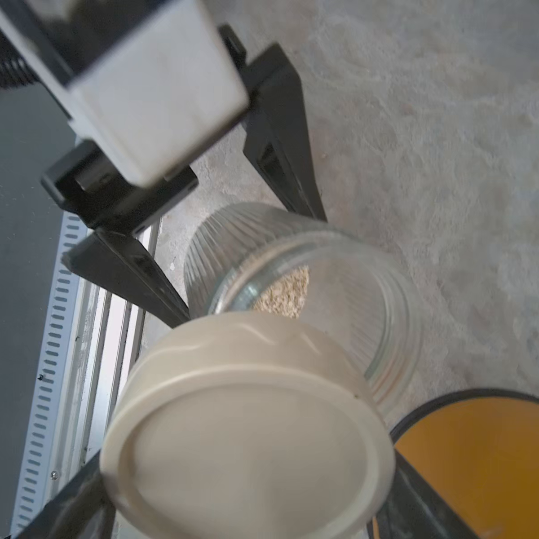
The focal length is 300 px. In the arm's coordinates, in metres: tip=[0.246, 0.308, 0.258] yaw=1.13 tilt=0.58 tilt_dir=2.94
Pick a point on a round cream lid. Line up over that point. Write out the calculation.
Round cream lid: pixel (246, 448)
Going straight down, the gripper lands at: (248, 455)
Gap right in the picture ~ 0.001 m
Gap up in the picture ~ 0.006 m
Picture right, in the arm's axes = (cos(yaw), sin(yaw)) = (cos(1.13), sin(1.13)) = (0.427, 0.904)
Picture up, in the arm's axes = (-sin(yaw), cos(yaw)) = (-0.904, 0.427)
Move = gap right * picture right + gap up * picture up = 0.001 * (0.427, 0.904) + 0.006 * (-0.904, 0.427) = (-0.005, 0.003) m
New position = tip + move = (0.246, 0.308) + (-0.005, 0.003) = (0.241, 0.311) m
Length of the move = sqrt((-0.005)**2 + 0.003**2) = 0.006 m
Already lined up (within 0.02 m)? 0.006 < 0.02, so yes
